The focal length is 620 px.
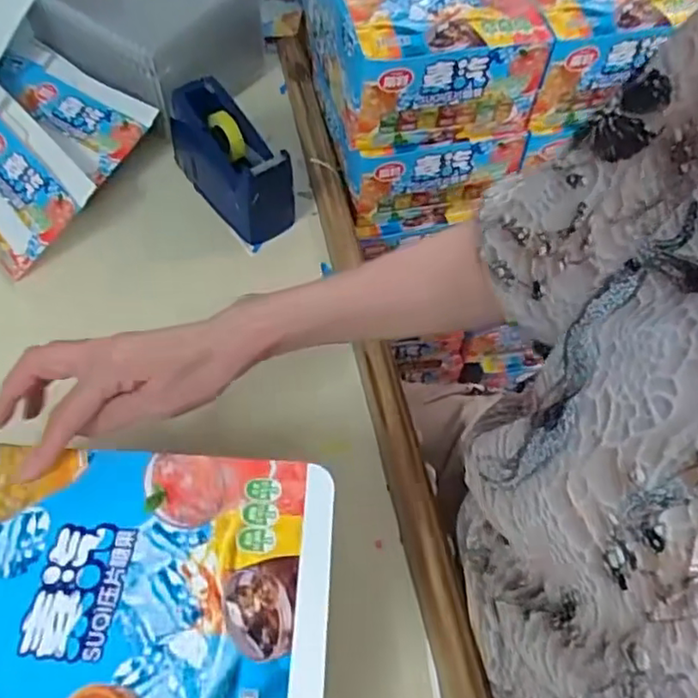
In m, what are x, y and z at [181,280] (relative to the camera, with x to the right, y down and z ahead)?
(-0.153, -0.063, 0.556)

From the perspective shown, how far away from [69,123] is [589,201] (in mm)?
482

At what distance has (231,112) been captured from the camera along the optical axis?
0.518m

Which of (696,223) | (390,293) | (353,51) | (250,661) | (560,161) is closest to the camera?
(696,223)

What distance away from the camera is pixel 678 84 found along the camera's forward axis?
0.275 m

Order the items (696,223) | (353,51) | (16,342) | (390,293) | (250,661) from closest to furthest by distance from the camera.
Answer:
1. (696,223)
2. (250,661)
3. (390,293)
4. (353,51)
5. (16,342)

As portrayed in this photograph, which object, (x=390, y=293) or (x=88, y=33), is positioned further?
(x=88, y=33)

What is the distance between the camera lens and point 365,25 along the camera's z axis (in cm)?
46.7

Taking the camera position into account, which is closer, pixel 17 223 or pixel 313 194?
pixel 17 223

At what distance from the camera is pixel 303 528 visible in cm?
33.1

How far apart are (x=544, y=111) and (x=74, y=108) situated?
17.19 inches

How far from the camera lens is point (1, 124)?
1.770 feet

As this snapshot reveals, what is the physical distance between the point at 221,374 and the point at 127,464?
7.2 centimetres

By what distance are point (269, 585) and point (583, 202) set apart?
248 mm

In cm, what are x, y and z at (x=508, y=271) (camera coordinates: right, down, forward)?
(9.0, -4.5, 36.3)

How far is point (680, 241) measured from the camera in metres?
0.242

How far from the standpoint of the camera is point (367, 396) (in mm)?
476

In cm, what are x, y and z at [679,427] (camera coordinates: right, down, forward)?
(10.4, 2.5, 21.0)

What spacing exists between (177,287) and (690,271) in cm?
42.8

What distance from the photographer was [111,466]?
348 millimetres

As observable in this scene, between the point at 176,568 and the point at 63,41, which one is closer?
the point at 176,568

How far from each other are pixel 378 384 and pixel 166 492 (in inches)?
6.98

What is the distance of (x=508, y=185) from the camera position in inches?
15.71
